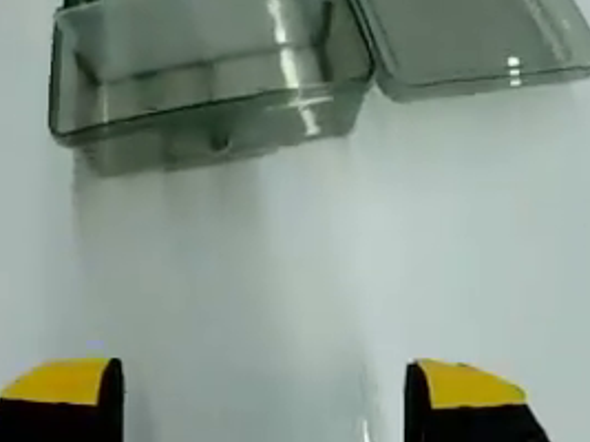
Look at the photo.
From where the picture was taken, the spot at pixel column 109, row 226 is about 18 cm away.
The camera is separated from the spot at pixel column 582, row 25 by 18 cm.
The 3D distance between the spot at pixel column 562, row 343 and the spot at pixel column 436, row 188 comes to 9 cm.
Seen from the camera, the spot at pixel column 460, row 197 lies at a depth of 19 cm.
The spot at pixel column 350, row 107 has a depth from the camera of 17 cm.
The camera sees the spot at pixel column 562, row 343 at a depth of 17 cm.
